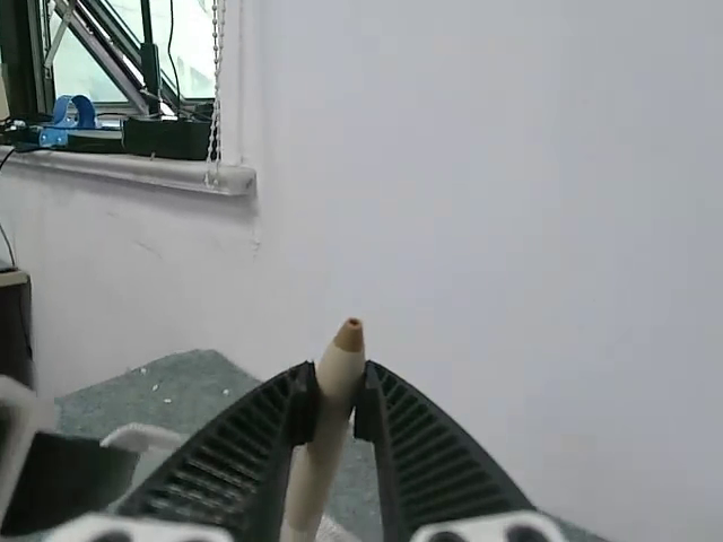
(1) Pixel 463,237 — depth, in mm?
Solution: 477 mm
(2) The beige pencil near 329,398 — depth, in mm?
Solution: 124 mm
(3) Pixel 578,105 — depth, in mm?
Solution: 395 mm
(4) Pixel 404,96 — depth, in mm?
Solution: 477 mm
